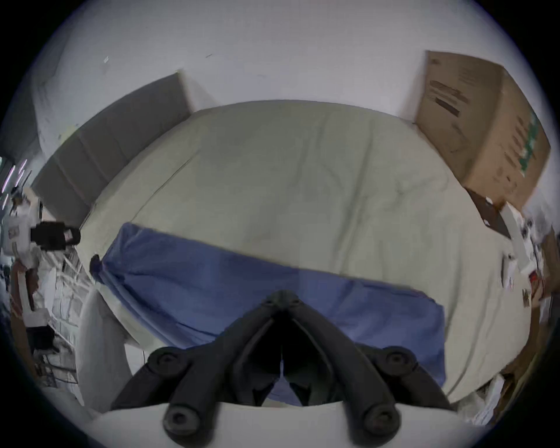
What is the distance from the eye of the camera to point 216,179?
1.192 feet

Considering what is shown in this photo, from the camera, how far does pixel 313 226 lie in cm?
26.9

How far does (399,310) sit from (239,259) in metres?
0.246

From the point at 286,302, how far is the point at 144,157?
85.0cm

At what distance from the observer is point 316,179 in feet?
1.106

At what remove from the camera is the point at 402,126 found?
1.835 feet

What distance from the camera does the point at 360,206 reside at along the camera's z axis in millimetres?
287

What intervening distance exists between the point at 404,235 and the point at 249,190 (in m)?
0.312

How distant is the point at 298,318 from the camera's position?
7.0cm

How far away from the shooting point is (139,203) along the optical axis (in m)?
0.351

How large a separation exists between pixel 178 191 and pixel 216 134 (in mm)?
316

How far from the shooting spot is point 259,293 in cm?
20.6

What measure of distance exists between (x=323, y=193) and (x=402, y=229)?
6.65 inches

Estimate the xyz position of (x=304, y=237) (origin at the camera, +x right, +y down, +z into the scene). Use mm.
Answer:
(38, 21, 258)

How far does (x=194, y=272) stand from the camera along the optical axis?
0.748 ft

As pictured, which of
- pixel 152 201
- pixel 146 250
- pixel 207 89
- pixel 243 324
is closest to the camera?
pixel 243 324

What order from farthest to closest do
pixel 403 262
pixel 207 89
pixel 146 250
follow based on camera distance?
pixel 207 89 → pixel 146 250 → pixel 403 262

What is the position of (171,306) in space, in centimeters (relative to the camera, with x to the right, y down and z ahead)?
(-15.8, 12.0, 18.9)

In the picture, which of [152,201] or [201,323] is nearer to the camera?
[201,323]

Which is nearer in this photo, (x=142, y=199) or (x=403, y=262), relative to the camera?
(x=403, y=262)

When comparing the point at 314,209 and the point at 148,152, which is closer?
the point at 314,209

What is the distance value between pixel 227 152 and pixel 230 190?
0.582 feet

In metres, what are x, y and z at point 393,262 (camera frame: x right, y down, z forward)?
(0.180, 0.061, 0.218)
